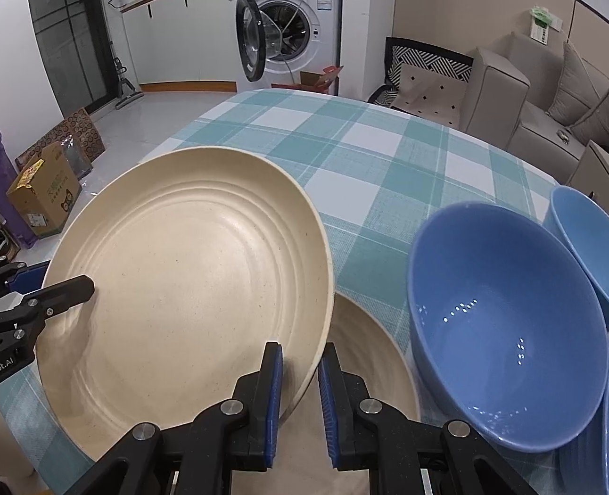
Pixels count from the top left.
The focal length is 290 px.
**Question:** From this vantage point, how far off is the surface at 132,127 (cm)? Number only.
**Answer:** 154.1

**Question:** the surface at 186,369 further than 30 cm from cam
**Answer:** No.

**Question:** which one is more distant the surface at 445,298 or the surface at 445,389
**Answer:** surface at 445,298

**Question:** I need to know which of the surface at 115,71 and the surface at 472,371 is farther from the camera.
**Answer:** surface at 115,71

